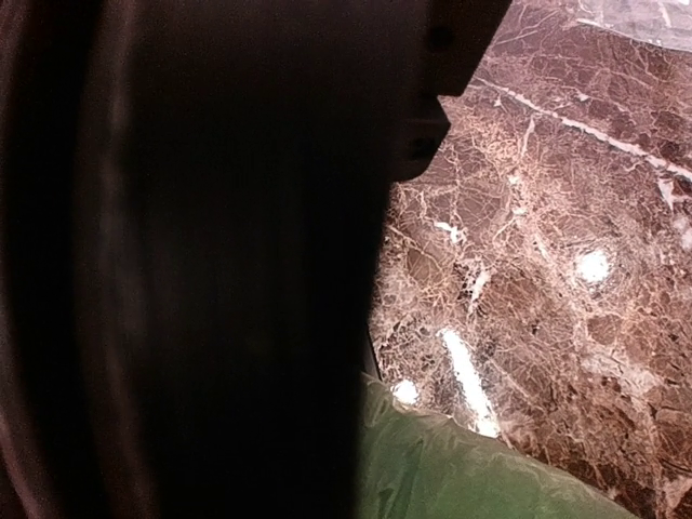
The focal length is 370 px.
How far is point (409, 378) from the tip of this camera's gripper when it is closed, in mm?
127

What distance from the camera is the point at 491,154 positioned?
9.44 inches

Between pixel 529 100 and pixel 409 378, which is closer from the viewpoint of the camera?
pixel 409 378

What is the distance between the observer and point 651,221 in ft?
0.46

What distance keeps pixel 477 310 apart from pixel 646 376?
102 mm

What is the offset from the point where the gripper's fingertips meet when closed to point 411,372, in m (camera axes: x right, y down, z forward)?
(0.045, 0.015, 0.118)

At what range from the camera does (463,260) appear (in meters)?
0.22

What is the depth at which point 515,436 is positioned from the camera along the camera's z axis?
151 mm

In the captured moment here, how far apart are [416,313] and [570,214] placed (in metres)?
0.11

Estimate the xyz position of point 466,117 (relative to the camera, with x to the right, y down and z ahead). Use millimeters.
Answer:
(106, -116, 273)

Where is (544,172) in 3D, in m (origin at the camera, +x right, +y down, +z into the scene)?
(0.130, -0.055, 0.202)

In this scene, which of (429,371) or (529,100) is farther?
(529,100)

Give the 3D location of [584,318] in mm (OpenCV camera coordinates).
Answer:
(122, 28, 152)

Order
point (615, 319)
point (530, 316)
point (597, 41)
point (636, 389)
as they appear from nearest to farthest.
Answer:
1. point (636, 389)
2. point (615, 319)
3. point (530, 316)
4. point (597, 41)

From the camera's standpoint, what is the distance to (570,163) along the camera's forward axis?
19.0cm

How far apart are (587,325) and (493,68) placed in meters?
0.24

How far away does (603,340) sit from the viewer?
0.459ft

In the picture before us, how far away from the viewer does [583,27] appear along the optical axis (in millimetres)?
214

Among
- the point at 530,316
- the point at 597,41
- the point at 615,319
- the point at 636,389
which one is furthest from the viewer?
the point at 597,41

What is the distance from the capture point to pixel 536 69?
9.33 inches

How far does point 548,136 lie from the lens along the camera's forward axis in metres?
0.21

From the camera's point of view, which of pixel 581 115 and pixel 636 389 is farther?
pixel 581 115

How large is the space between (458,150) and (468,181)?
1.34 inches

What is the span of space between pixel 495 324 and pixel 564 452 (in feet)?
0.26

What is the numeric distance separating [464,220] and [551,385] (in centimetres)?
12.1

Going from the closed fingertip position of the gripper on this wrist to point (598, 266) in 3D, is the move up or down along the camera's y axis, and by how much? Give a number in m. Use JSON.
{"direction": "up", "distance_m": 0.049}
